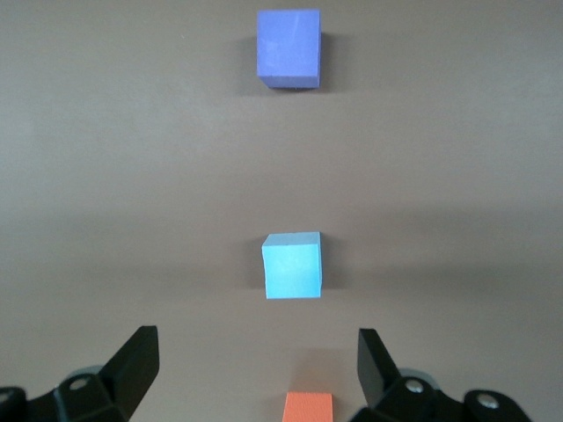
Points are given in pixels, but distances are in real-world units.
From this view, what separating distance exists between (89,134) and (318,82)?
29.3 centimetres

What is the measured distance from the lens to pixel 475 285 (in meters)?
0.402

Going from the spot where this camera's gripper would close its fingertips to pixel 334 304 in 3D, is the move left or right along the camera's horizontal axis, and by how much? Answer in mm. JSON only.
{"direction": "right", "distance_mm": 75}

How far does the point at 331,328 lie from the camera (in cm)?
43.4

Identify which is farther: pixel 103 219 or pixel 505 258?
pixel 103 219

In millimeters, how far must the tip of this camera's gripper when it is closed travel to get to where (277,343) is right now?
305

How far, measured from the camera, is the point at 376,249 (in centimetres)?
41.0

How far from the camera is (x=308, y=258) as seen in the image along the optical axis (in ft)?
1.177

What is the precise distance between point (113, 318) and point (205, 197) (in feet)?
0.729

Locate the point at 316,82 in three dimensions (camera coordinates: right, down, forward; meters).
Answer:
(0.034, -0.137, 0.358)

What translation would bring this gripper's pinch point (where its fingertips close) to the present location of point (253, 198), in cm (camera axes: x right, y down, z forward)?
(-2.6, -7.7, 25.4)

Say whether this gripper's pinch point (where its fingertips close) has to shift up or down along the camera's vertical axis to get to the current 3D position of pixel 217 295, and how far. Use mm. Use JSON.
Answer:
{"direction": "down", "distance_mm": 50}

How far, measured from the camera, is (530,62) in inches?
14.02

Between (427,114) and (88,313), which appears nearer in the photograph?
(427,114)

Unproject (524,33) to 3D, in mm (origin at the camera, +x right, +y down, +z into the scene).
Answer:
(252, -187, 353)

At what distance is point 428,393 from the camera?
0.332ft

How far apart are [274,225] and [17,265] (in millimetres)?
371

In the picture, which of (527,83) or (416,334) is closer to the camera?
(527,83)

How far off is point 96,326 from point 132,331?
0.054 meters

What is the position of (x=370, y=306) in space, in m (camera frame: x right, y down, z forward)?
(0.108, 0.117, 0.423)

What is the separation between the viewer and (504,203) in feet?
1.257

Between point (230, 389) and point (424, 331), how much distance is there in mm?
271

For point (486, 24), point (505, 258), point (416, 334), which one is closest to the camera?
point (486, 24)

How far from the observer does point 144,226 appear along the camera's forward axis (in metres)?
0.441

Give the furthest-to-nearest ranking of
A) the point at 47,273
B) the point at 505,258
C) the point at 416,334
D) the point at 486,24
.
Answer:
the point at 47,273 → the point at 416,334 → the point at 505,258 → the point at 486,24

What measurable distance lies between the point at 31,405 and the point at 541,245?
0.468m

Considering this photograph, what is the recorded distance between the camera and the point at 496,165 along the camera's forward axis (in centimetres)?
37.7
